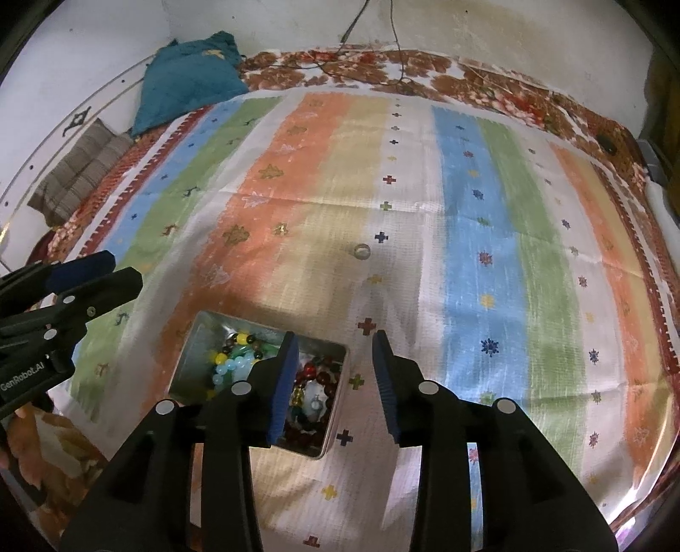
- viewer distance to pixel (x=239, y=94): 59.4 centimeters
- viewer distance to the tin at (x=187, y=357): 19.4 centimeters
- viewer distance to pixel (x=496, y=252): 29.7 centimeters
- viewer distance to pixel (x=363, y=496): 16.8 centimeters
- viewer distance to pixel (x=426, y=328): 25.2 centimeters
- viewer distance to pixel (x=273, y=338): 22.5 centimeters
